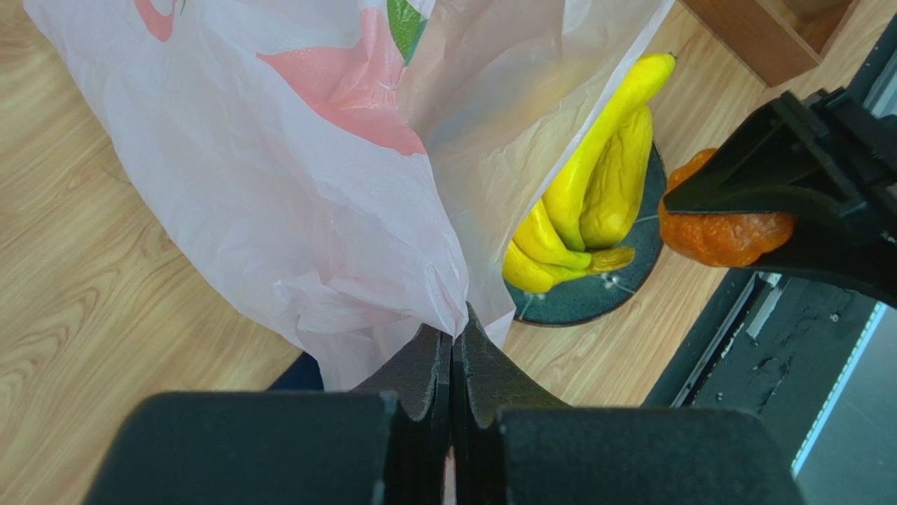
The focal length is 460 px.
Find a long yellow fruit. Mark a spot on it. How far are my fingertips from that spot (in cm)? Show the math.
Where the fingertips would meet: pixel (452, 314), depth ≈ 14.9 cm
Long yellow fruit: pixel (646, 78), depth ≈ 31.7 cm
Forward = object depth − fingertip depth = 31.7 − 14.9 = 16.8 cm
Right of the fingertips ≈ 13.5 cm
Down from the fingertips ≈ -14.4 cm
Distance = √(forward² + right² + down²) = √(16.8² + 13.5² + (-14.4)²) = 25.9 cm
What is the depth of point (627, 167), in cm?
34.1
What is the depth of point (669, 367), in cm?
41.0
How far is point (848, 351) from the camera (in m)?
0.442
